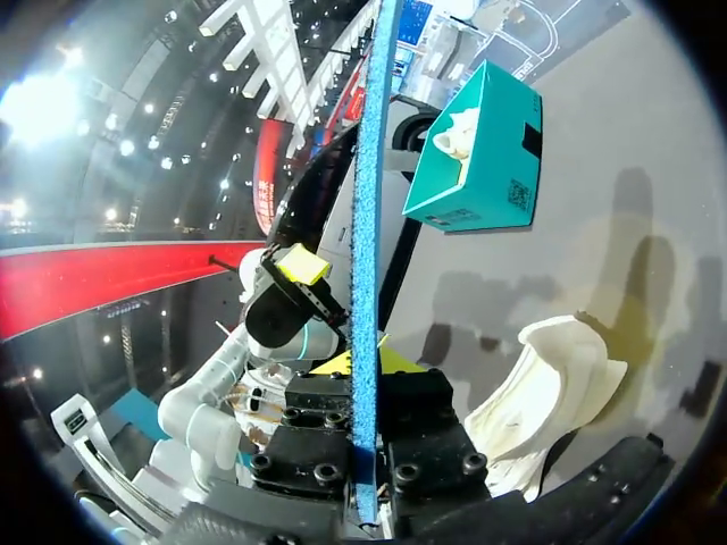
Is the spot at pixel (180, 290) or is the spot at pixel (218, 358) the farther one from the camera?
The spot at pixel (180, 290) is more distant.
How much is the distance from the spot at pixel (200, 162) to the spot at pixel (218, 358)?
Looks like 19.4 feet.
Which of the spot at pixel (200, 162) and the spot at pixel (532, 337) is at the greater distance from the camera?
The spot at pixel (200, 162), by depth.
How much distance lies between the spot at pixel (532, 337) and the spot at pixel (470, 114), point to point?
1.6 feet or so.
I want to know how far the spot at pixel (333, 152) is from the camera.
Roughly 8.1 feet.
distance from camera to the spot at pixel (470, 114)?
Its depth is about 1.4 feet.
